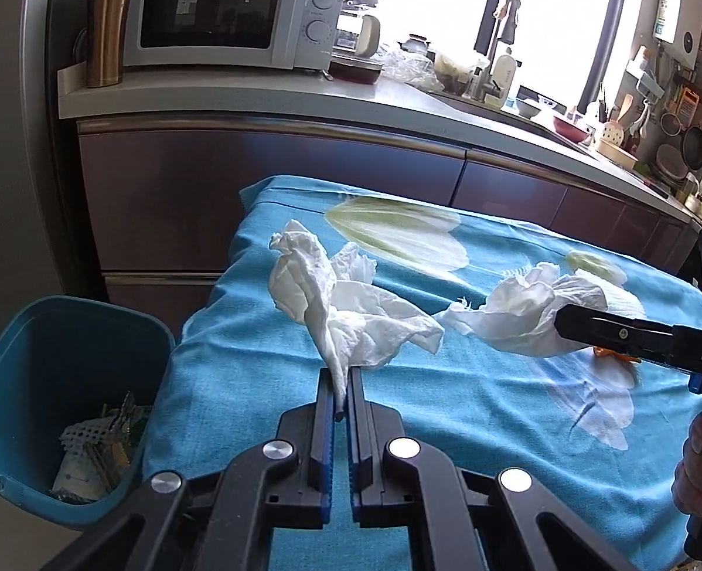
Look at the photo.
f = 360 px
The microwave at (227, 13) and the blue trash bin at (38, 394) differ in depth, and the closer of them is the blue trash bin.
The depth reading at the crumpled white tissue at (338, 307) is 13.2 centimetres.
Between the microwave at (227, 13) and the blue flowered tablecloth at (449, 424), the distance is 74.8 centimetres.
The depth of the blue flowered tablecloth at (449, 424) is 20.3 centimetres.
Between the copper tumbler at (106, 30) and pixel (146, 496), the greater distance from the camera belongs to the copper tumbler at (106, 30).
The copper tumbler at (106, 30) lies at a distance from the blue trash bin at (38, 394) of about 54.4 centimetres.
